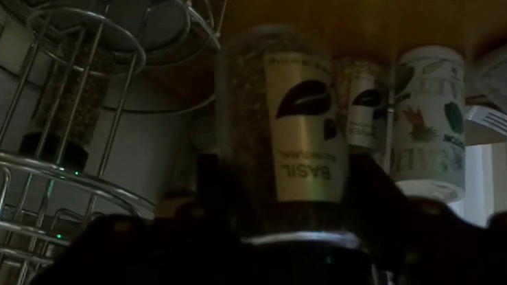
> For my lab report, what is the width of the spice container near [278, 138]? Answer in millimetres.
roughly 37 mm
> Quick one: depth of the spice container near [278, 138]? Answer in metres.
That's 0.146 m.
